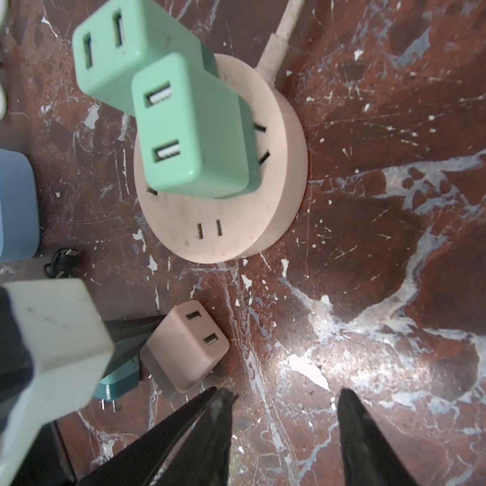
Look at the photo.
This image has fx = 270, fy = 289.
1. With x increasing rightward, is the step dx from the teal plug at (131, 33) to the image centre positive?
yes
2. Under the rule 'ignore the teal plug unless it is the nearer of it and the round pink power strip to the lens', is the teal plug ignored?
no
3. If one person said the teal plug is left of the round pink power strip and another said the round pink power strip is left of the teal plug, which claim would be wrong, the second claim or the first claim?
the second claim
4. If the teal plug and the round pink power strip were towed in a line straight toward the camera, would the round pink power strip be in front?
no
